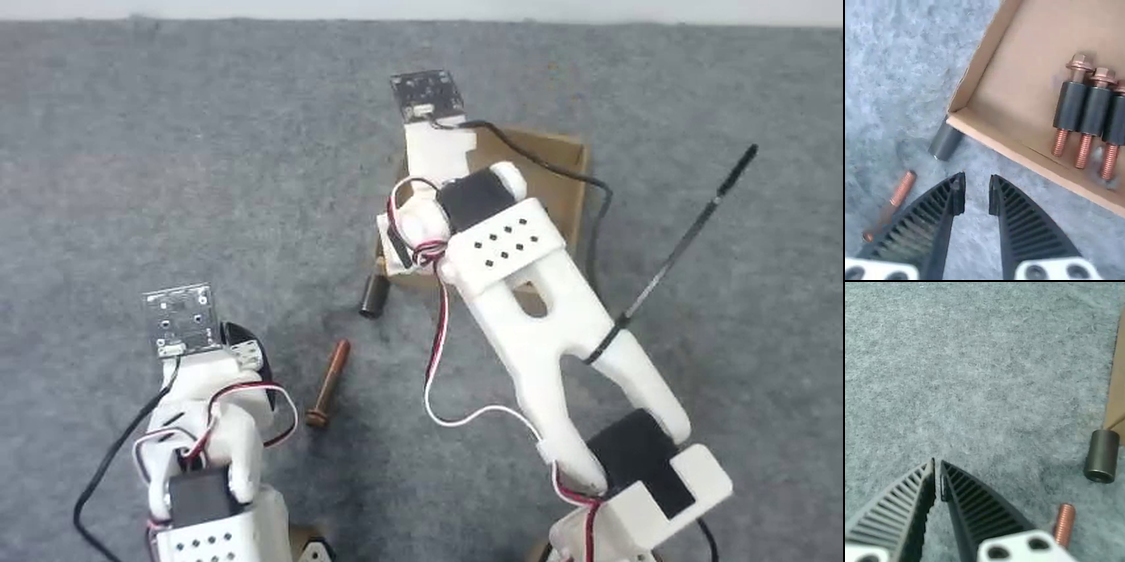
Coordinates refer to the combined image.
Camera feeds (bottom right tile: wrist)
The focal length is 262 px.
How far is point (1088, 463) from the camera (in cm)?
18.1
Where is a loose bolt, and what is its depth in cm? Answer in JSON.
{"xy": [1064, 525], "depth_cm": 16.2}
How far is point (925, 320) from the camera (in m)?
0.247
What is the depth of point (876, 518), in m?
0.091
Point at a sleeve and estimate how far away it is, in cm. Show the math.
Pixel: (1102, 455)
Opposite edges: (1098, 481), (1105, 430)
Span in the image = sqrt((1105 - 1098)**2 + (481 - 430)**2) = 51 px
Physical span ~ 3.6 cm
Distance = focal length * physical span / span in the image = 262 * 3.6 / 51 = 18.5 cm
